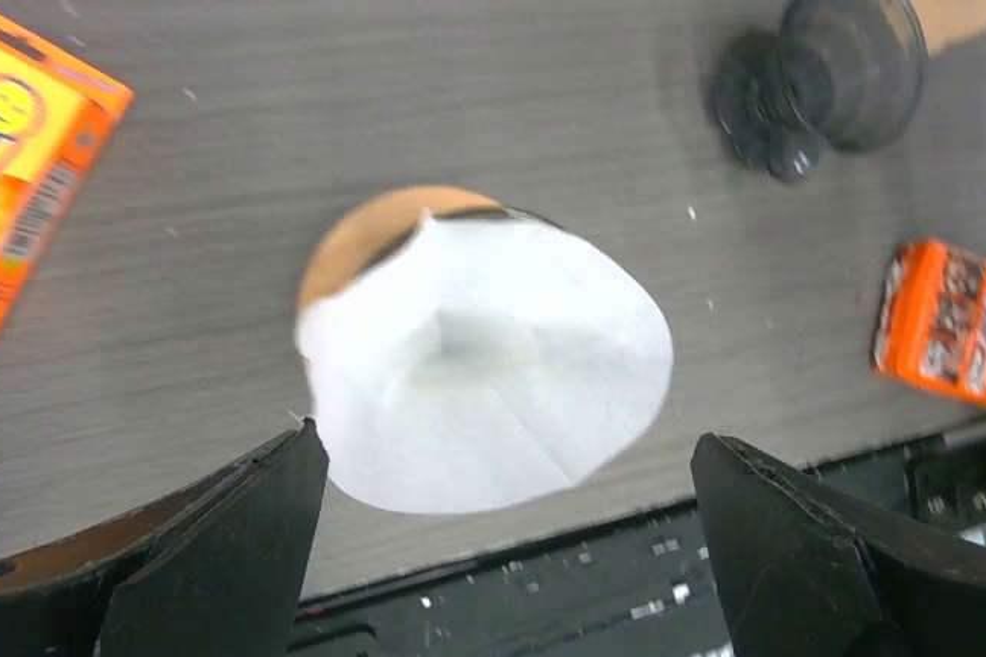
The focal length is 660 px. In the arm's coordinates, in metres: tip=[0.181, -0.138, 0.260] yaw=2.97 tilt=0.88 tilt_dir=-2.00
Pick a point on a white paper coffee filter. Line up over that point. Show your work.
White paper coffee filter: at (487, 353)
Spot straight below the gripper: (452, 416)
Gap right in the image ≈ 0.012 m
Gap up in the image ≈ 0.020 m
Image right, in the arm's axes = (cos(yaw), sin(yaw)) = (cos(2.97), sin(2.97)) = (-0.985, 0.171)
Image up, in the arm's axes = (-sin(yaw), cos(yaw)) = (-0.171, -0.985)
Move = gap right · image right + gap up · image up = 0.012 · (-0.985, 0.171) + 0.020 · (-0.171, -0.985) = (-0.015, -0.018) m
New position = tip + move = (0.181, -0.138) + (-0.015, -0.018) = (0.166, -0.156) m
Distance to move = √((-0.015)² + (-0.018)²) = 0.023 m
Lined up before moving (within 0.02 m)? 0.023 ≥ 0.02, so no
